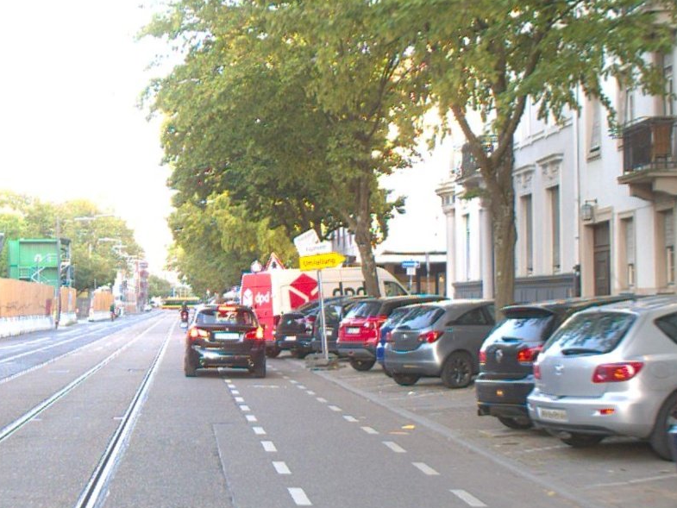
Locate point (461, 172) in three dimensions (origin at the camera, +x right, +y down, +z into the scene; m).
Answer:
(3.81, -2.43, 44.69)

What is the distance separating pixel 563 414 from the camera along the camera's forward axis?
13.6 m

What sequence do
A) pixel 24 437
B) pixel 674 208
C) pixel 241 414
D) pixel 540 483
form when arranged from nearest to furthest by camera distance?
pixel 540 483 → pixel 24 437 → pixel 241 414 → pixel 674 208

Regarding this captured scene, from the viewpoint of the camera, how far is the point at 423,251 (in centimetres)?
6804

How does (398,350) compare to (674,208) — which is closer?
(398,350)

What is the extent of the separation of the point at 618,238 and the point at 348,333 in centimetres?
645

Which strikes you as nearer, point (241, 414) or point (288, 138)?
point (241, 414)

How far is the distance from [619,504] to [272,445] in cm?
536

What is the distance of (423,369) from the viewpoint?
24896 millimetres

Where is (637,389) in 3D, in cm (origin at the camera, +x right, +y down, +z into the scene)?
(270, 118, 1310)

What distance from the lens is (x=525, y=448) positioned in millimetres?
14704

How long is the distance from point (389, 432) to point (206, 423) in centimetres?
272

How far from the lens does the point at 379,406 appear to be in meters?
21.9

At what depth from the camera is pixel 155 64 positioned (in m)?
36.7

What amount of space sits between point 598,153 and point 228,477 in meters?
22.8

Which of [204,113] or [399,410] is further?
[204,113]

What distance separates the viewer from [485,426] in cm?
1749

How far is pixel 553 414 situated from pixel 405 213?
43.0 meters

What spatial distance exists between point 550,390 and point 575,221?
73.8ft

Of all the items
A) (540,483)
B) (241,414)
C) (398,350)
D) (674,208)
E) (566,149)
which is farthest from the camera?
(566,149)

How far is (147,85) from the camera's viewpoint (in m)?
34.9

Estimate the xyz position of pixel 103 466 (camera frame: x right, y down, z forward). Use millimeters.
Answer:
(-2259, 1950, 13243)

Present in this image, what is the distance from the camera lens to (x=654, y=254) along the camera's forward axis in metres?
30.2
